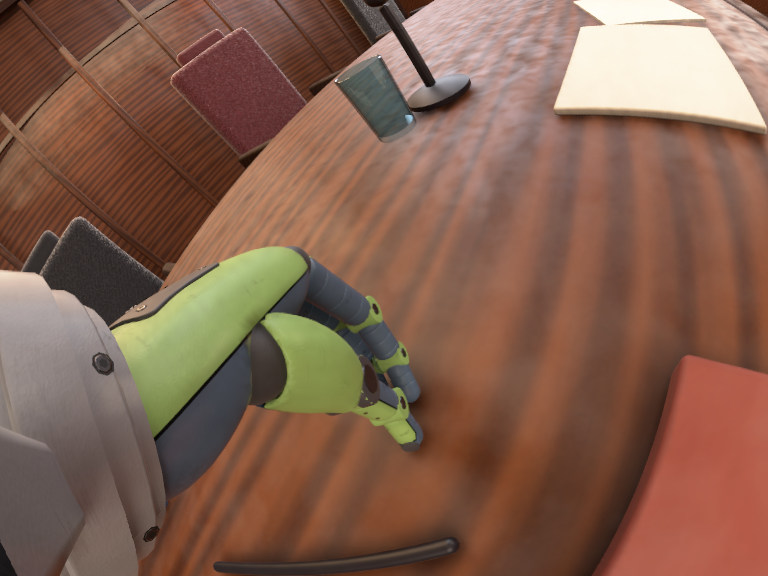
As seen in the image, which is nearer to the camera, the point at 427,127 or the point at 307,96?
the point at 427,127

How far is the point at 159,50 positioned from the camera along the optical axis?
5.015 feet

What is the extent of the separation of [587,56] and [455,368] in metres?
0.411

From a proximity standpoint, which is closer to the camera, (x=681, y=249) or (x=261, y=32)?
(x=681, y=249)

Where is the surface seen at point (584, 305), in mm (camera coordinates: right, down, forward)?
(114, 10, 164)

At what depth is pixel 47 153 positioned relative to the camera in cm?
112.8

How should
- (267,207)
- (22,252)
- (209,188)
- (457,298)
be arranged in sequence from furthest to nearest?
1. (209,188)
2. (22,252)
3. (267,207)
4. (457,298)

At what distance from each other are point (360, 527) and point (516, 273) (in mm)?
184

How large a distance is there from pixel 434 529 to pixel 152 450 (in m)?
0.152

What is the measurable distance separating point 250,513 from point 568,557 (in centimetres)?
21.6

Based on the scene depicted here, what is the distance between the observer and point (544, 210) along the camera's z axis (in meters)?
0.216

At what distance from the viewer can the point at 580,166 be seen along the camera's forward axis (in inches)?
8.61

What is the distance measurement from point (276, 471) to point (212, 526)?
3.80 inches

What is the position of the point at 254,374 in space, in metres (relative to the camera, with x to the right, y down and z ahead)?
(-0.031, 0.021, 0.073)

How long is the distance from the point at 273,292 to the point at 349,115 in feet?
1.949

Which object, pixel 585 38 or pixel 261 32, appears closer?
pixel 585 38

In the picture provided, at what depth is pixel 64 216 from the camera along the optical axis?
1.302 metres

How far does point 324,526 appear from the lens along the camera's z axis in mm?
166

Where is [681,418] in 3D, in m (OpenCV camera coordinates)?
(0.120, 0.053, 0.087)

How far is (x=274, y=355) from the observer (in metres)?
0.077

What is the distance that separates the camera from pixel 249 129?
166.5cm

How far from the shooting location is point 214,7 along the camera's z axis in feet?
5.294

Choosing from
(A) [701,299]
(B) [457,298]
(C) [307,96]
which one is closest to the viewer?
(A) [701,299]
